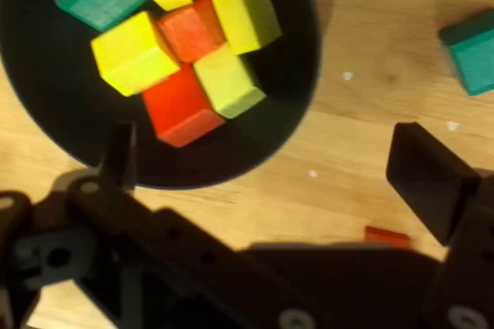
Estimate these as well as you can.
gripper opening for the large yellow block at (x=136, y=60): 4 centimeters
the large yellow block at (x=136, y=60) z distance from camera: 27 centimeters
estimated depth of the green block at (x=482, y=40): 25 centimeters
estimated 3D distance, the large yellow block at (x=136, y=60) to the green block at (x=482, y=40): 19 centimeters
